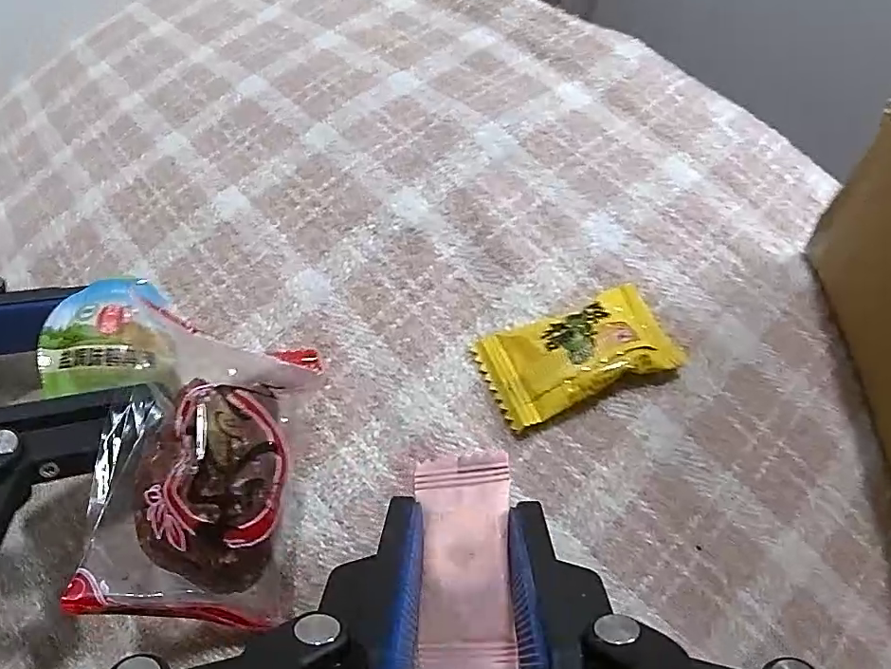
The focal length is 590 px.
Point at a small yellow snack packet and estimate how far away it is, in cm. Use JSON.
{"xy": [540, 366], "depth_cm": 14.2}
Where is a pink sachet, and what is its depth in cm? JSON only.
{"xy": [466, 637], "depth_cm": 11.9}
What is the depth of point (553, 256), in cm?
16.1
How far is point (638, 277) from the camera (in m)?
0.157
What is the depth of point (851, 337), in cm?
14.0
